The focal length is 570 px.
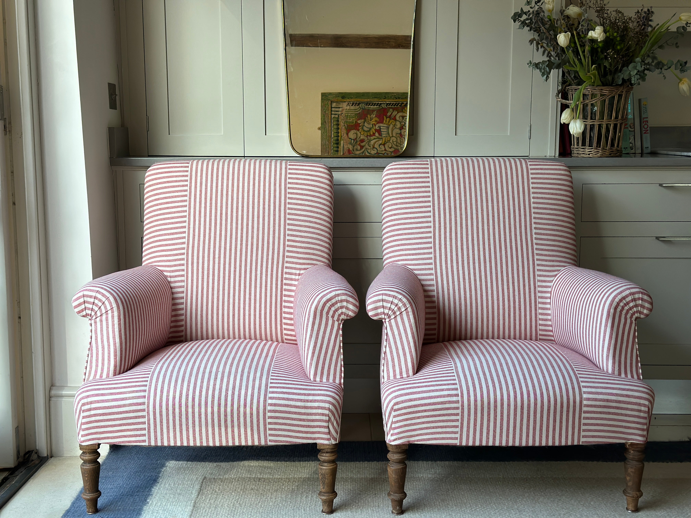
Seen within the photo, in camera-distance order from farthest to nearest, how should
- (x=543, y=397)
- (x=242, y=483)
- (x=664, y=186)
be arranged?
(x=664, y=186)
(x=242, y=483)
(x=543, y=397)

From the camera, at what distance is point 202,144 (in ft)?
7.29

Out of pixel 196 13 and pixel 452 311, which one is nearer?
pixel 452 311

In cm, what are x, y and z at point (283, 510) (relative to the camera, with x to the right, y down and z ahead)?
(-17, 68, 156)

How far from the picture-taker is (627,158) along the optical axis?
2.04 metres

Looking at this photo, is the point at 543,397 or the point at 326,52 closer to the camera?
the point at 543,397

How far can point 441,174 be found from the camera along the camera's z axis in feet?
6.15

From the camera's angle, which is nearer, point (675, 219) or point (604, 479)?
point (604, 479)

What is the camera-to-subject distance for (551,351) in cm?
157

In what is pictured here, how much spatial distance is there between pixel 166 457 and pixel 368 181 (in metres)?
1.14

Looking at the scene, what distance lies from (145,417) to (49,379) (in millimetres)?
693

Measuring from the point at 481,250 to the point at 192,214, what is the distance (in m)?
0.92

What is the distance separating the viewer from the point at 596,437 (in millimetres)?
1409

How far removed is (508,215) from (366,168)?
1.72 ft

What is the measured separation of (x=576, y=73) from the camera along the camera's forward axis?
6.79ft

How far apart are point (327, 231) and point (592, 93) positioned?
1062mm

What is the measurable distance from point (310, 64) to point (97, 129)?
79cm

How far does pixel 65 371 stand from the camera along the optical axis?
74.3 inches

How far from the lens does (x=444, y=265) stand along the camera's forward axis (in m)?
1.80

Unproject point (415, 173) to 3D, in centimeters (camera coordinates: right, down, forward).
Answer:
(23, -28, 188)

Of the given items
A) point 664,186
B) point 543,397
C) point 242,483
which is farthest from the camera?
point 664,186

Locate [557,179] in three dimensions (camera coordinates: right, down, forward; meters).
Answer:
(0.69, -0.26, 1.88)

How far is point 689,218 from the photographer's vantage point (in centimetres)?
206
